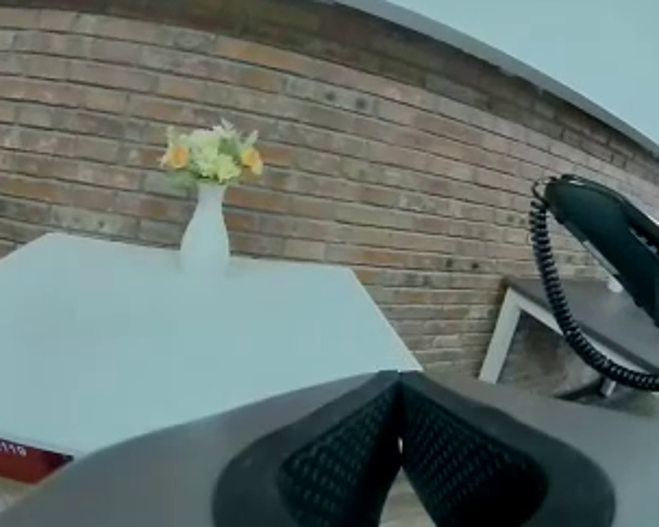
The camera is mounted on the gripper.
> The spot at pixel (x=601, y=120) vs the handset @ (x=625, y=240): how much deeper into the scene is the first (centimetres)? A rough figure will do. Answer in JSON.
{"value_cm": 71}
> How much distance lies between the handset @ (x=625, y=240) and the spot at pixel (x=459, y=131), point to point (centimetres)? A rough figure will do. Answer in JSON.
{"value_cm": 77}
> Depth-wise, the spot at pixel (x=116, y=46) or the spot at pixel (x=459, y=131): which comes first? Answer in JSON.
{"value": "spot at pixel (x=116, y=46)"}
> Say the depth of the spot at pixel (x=244, y=349). (Unit: centimetres) A rough figure will do. Answer in JSON.
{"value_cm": 49}
> The spot at pixel (x=214, y=153) or the spot at pixel (x=377, y=140): which one is nearer the camera? Answer in JSON.
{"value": "spot at pixel (x=214, y=153)"}
